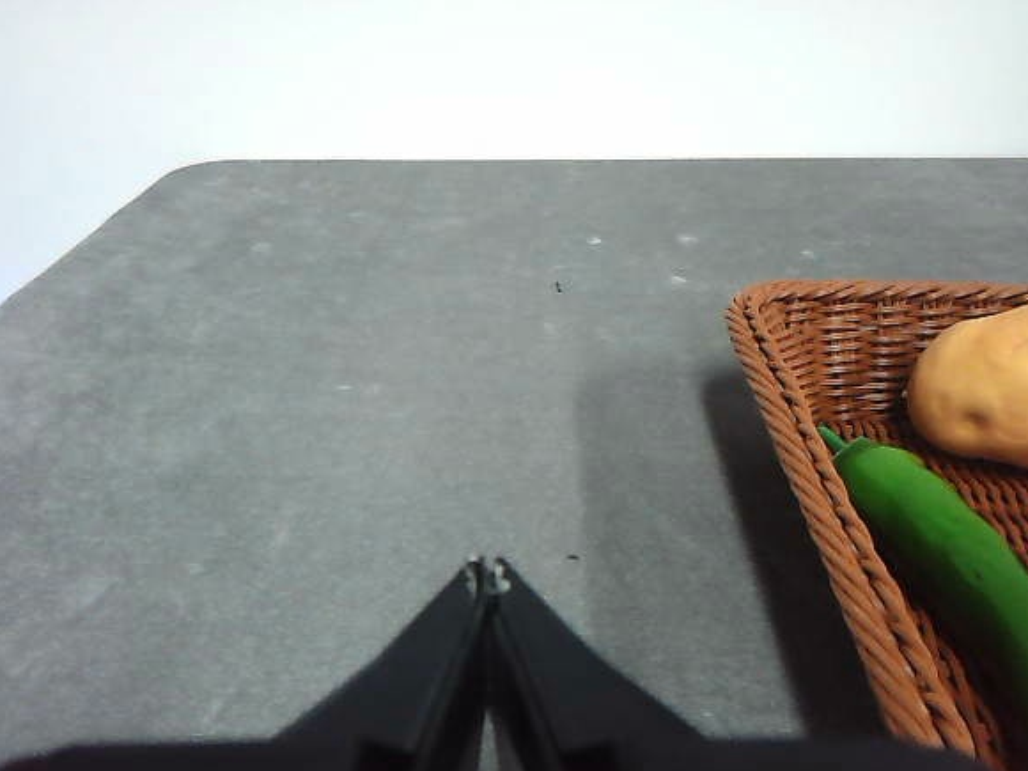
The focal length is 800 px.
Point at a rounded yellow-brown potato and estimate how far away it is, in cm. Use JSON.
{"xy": [975, 378], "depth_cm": 30.6}
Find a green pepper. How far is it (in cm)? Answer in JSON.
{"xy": [966, 576], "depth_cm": 24.8}
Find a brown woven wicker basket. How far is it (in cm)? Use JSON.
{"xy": [830, 350], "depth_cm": 36.0}
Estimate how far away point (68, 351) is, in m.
0.440
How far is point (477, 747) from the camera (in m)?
0.115
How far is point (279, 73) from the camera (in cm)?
68.9
